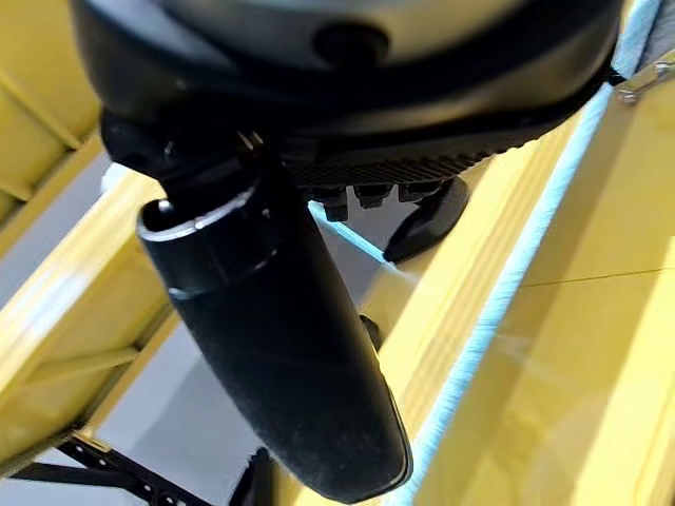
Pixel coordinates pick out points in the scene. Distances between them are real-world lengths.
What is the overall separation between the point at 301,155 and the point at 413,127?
0.073 feet

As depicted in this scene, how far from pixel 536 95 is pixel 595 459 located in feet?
2.20

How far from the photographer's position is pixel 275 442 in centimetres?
8.5

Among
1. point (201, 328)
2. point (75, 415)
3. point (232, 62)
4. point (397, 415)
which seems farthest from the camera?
point (75, 415)

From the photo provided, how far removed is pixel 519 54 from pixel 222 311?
0.07 m

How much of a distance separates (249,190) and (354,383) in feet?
0.17

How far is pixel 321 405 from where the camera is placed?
80 mm

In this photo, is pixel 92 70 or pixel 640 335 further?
pixel 640 335

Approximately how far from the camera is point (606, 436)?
0.50 meters

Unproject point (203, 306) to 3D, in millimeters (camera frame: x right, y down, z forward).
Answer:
(-28, 9, 67)

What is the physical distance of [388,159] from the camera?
6.8cm

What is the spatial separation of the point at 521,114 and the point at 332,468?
3.79 inches

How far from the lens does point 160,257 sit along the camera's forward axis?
0.213ft

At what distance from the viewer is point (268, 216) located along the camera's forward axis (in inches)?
2.49

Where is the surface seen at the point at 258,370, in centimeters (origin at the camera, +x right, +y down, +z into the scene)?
(-1.8, 2.5, 7.4)

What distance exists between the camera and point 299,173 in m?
0.07

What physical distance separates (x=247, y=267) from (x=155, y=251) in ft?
0.06

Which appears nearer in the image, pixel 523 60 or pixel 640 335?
pixel 523 60

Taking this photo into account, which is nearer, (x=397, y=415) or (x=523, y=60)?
(x=523, y=60)

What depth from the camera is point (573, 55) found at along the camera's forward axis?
50mm

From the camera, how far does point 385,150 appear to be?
0.06 meters

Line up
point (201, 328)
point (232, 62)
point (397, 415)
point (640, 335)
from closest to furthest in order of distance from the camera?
point (232, 62), point (201, 328), point (397, 415), point (640, 335)

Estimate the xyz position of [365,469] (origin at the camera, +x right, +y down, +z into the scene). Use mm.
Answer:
(8, 59, 90)
